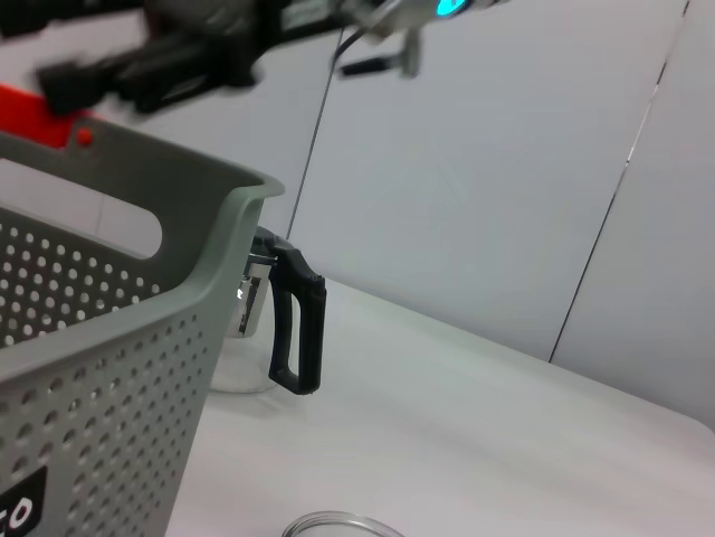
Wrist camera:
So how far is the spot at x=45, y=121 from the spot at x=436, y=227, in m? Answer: 0.596 m
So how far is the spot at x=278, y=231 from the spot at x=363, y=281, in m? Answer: 0.138 m
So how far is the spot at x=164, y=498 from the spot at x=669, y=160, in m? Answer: 0.704 m
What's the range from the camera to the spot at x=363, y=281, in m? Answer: 0.932 m
